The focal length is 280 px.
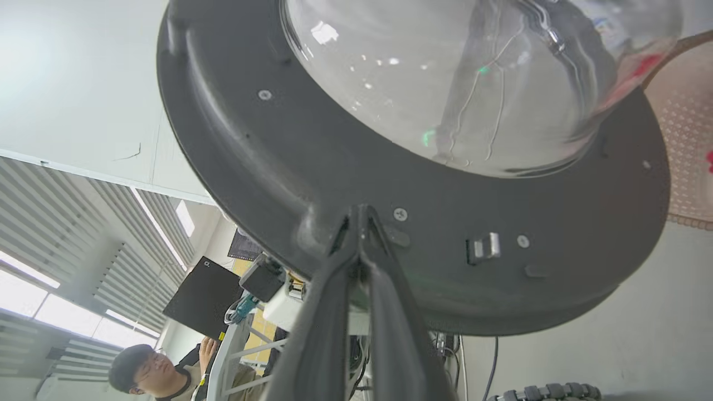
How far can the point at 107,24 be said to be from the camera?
2.854ft

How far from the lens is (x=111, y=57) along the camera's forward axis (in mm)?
852
